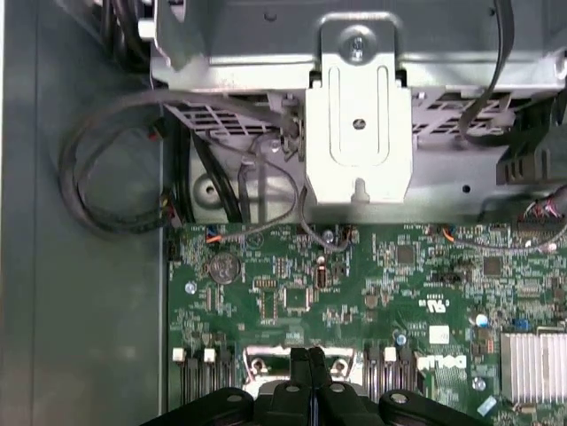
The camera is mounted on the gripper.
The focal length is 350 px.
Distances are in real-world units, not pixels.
Going straight from pixel (x=221, y=240) to pixel (x=424, y=280) covers 141 mm.
Seen from the camera, pixel (x=424, y=280) lies further off than pixel (x=58, y=170) by about 101 mm.
The distance from the camera to pixel (x=244, y=21) is 162 mm.
The estimated depth of pixel (x=221, y=240) from the camera is 242 mm.
